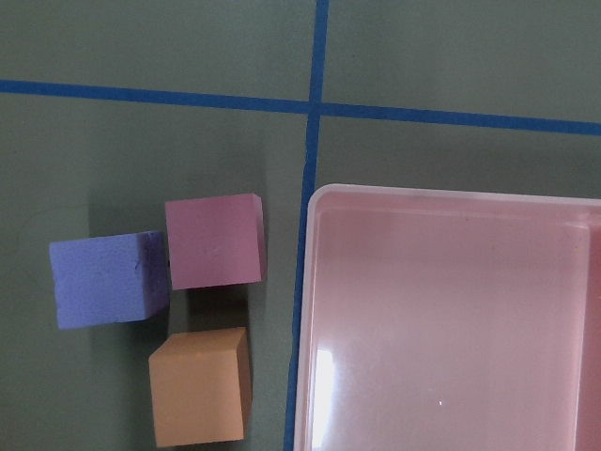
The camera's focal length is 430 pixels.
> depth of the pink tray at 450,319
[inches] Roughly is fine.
Depth: 14 in.
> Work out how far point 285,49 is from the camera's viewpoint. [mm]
Roughly 348 mm.
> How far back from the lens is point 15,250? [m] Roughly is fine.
Its depth is about 0.35 m.
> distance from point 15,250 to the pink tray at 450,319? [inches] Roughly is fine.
Looks like 14 in.
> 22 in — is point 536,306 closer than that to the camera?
yes
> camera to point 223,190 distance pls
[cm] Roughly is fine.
The depth is 35 cm.
